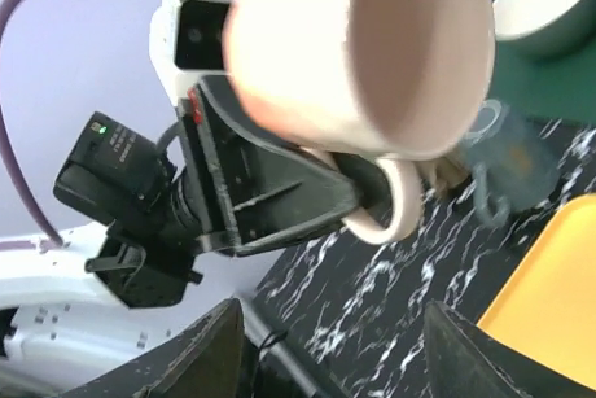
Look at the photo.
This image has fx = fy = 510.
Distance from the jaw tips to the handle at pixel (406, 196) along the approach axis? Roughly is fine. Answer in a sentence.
Only counting the approach direction, the handle at pixel (406, 196) is forward of the fingertip plane by 0.07 m.
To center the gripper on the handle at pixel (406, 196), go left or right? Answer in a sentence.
With the gripper as reference, the handle at pixel (406, 196) sits to the right.
